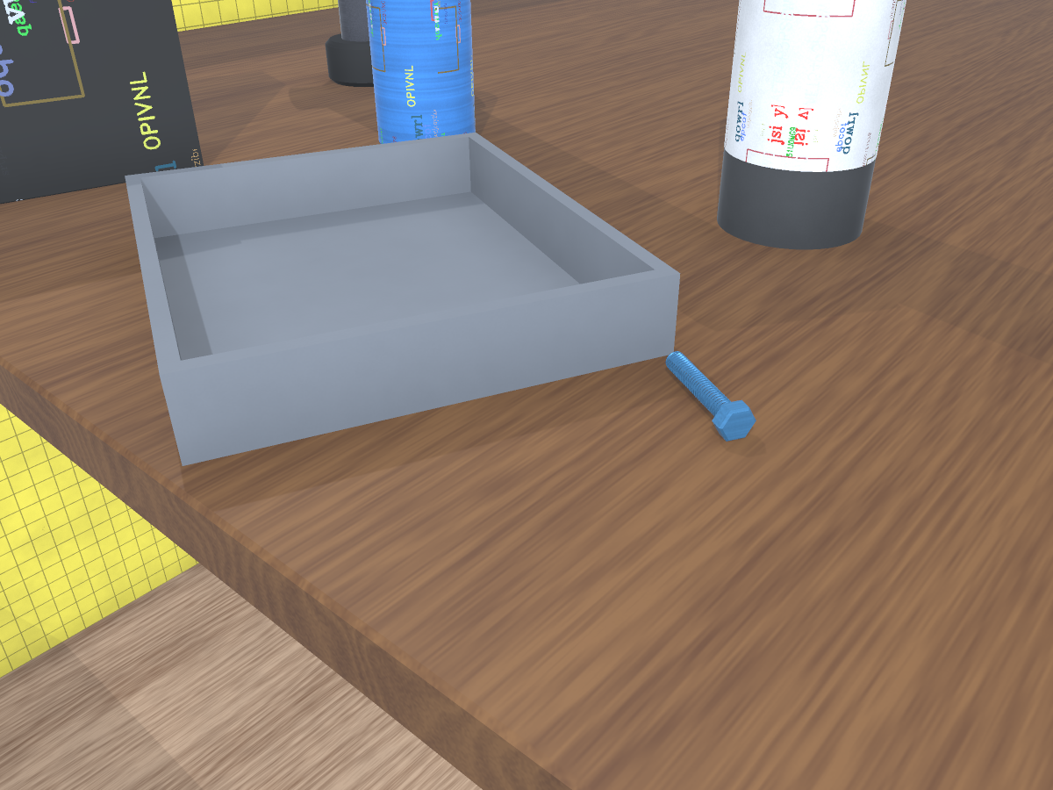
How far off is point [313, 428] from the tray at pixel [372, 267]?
Approx. 14.1 centimeters.
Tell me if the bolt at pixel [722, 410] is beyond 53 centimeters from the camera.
No.
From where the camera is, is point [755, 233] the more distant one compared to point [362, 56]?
No.
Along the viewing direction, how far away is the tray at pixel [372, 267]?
Approx. 43.7 centimeters.
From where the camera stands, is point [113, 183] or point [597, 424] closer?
Point [597, 424].
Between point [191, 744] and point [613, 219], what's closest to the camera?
Point [613, 219].
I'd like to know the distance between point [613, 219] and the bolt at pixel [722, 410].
Approx. 21.6 centimeters.
